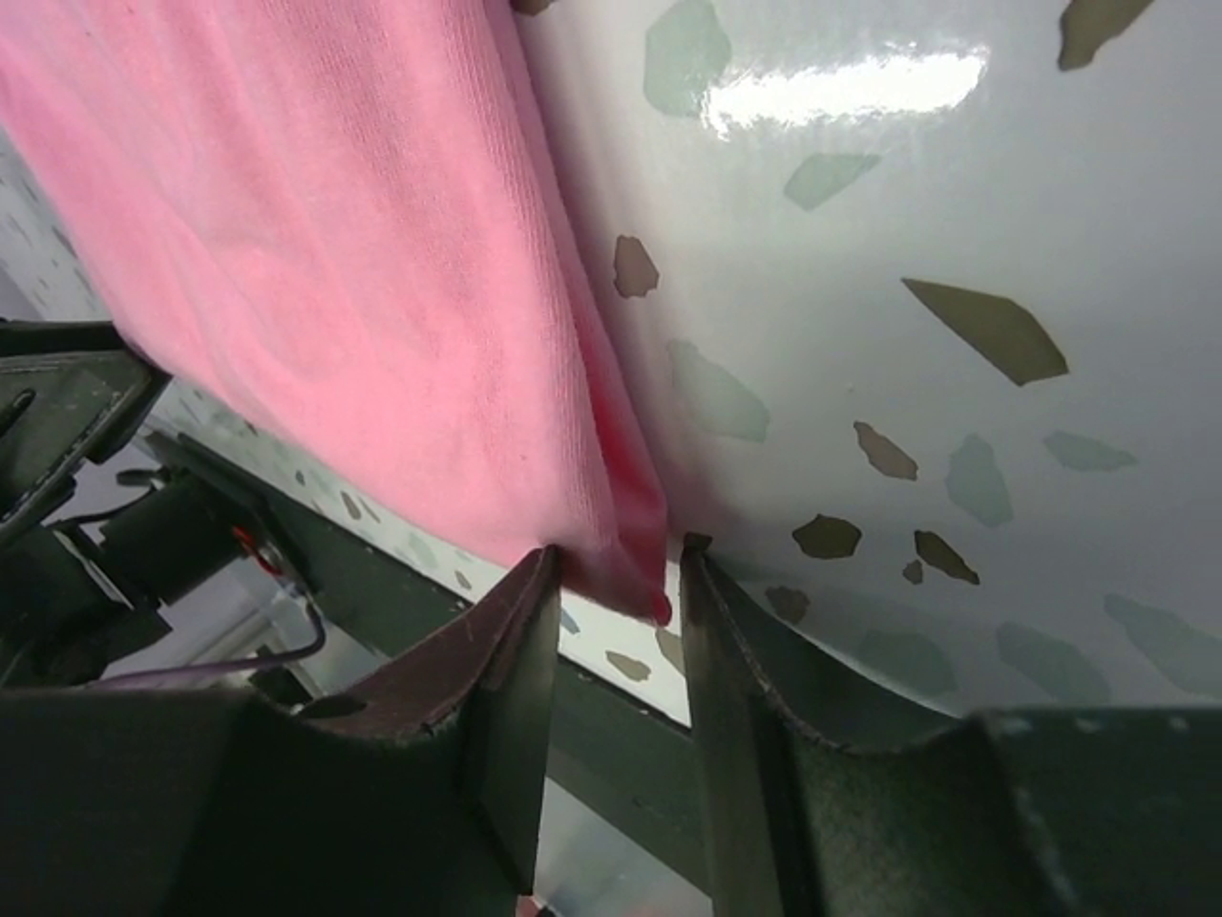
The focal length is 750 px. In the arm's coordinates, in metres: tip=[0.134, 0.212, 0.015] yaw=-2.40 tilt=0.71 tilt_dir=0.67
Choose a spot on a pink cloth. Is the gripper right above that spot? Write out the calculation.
Pink cloth: pixel (302, 191)
Where the gripper would land: (619, 560)
Offset right in the picture ≈ -0.056 m
Offset up in the picture ≈ 0.065 m
Picture right, in the arm's axes = (cos(yaw), sin(yaw)) = (cos(-2.40), sin(-2.40)) = (-0.737, -0.675)
Picture up, in the arm's axes = (-sin(yaw), cos(yaw)) = (0.675, -0.737)
Move = offset right × picture right + offset up × picture up = -0.056 × (-0.737, -0.675) + 0.065 × (0.675, -0.737) = (0.085, -0.010) m
New position = tip + move = (0.134, 0.212) + (0.085, -0.010) = (0.219, 0.202) m
Distance to move = √(0.085² + (-0.010)²) = 0.086 m
Lined up (within 0.02 m)? 0.086 ≥ 0.02, so no
